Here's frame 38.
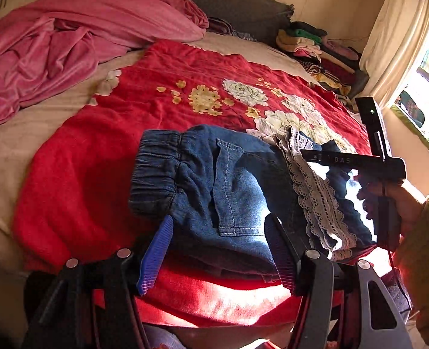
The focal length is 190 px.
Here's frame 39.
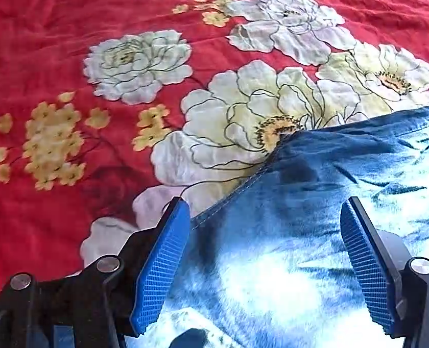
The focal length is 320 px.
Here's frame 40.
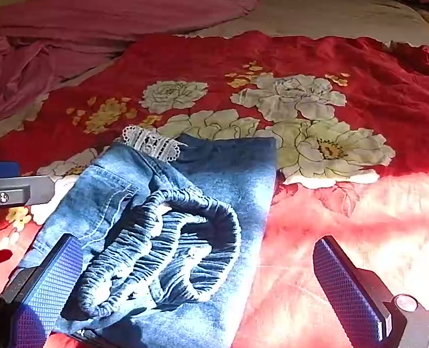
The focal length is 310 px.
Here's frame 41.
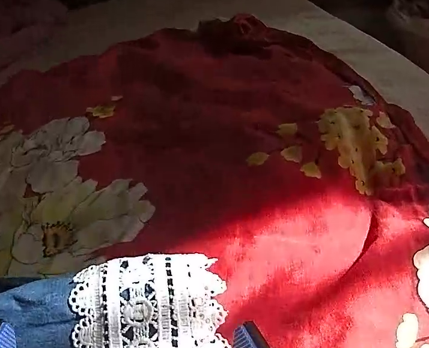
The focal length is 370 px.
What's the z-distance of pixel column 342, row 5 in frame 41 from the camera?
roughly 1.386 metres
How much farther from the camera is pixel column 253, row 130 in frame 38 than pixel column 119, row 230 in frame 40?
0.071 metres
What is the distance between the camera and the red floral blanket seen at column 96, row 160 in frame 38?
roughly 0.180 metres
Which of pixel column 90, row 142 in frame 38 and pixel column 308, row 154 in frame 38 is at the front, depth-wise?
pixel column 90, row 142 in frame 38
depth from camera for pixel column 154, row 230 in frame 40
roughly 0.195 metres
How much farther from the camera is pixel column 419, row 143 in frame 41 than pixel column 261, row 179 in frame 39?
0.074 metres
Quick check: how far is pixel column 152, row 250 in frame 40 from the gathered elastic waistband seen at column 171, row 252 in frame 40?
roughly 0.012 metres
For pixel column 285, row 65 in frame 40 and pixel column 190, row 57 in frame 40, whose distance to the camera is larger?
pixel column 190, row 57 in frame 40
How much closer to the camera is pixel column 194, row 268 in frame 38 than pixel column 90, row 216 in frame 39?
0.066 metres
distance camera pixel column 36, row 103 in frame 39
roughly 0.254 metres
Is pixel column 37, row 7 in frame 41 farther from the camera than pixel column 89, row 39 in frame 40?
yes
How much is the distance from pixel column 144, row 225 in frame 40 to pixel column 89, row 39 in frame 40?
roughly 0.738 metres
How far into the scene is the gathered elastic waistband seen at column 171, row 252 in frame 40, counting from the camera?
roughly 0.196 metres
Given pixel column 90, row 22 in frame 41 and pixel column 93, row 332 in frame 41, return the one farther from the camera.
pixel column 90, row 22 in frame 41
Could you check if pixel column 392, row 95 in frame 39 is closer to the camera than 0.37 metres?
yes
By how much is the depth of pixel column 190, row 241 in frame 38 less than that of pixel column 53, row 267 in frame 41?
0.098 metres
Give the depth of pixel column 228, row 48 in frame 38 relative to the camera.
roughly 0.870 metres
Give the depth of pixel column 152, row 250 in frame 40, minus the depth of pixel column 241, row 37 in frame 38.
-1.288 metres
